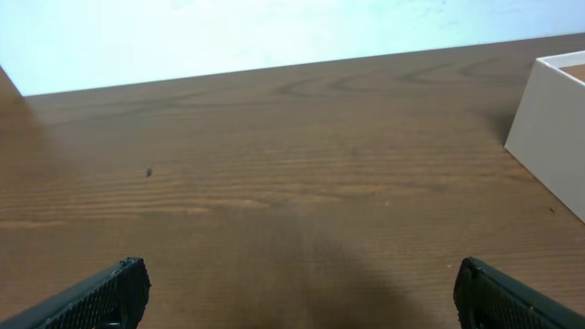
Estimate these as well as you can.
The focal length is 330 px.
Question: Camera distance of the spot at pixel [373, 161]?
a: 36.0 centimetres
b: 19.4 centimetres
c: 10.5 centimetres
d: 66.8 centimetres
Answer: a

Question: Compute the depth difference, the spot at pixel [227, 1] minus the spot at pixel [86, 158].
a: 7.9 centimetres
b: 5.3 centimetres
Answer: a

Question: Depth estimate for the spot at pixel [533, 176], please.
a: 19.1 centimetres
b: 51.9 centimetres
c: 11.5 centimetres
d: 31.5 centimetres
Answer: d

